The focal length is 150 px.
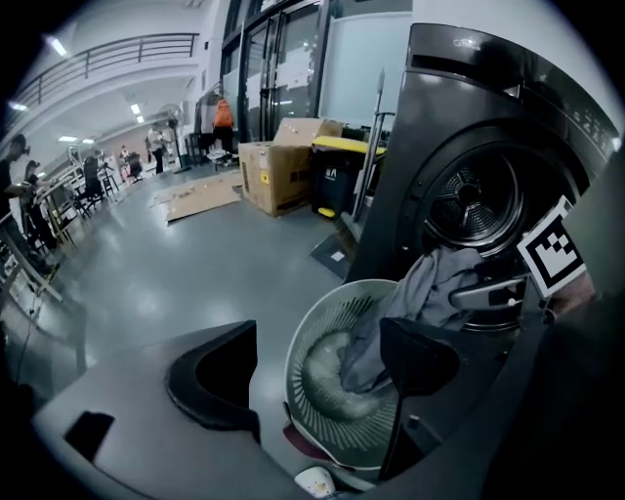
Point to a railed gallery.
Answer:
(127,50)

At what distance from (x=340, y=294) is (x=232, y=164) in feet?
9.297

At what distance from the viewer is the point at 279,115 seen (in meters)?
1.483

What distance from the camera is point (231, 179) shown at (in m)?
1.619

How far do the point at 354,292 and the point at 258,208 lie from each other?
40.77 inches

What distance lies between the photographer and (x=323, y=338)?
1.455 ft

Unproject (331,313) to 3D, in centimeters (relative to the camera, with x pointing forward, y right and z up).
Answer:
(35.3, 4.0, -16.5)

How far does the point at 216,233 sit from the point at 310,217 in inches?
25.54

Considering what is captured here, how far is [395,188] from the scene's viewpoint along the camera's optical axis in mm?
268

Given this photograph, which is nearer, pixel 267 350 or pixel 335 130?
pixel 267 350

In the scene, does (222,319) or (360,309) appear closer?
(360,309)

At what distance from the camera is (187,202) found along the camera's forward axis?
43.91 inches

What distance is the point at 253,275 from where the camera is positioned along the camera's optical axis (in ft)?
2.093

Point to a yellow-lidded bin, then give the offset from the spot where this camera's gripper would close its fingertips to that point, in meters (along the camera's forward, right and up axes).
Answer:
(337, 176), offset (0.735, 0.125, 0.494)

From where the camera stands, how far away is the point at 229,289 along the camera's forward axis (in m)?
0.568

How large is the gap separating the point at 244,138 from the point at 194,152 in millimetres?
1455

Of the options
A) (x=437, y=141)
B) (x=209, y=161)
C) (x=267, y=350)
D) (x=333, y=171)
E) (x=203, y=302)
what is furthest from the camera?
(x=209, y=161)

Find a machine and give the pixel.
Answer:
(470, 128)

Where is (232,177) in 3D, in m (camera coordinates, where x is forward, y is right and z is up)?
(1.685, -1.082, 0.935)

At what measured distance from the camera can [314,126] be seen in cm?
89.8
